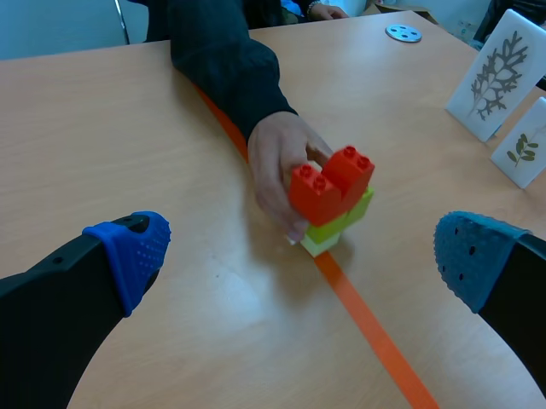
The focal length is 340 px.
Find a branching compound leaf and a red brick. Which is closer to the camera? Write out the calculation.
Branching compound leaf: at (496, 72), depth ~ 43.8 cm
Red brick: at (334, 180), depth ~ 25.7 cm
Comparison: 25.7 < 43.8
Answer: red brick
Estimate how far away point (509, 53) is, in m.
0.42
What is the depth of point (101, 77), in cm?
45.6
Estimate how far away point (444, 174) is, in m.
0.41
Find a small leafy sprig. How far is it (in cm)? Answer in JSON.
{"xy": [525, 152], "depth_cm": 40.5}
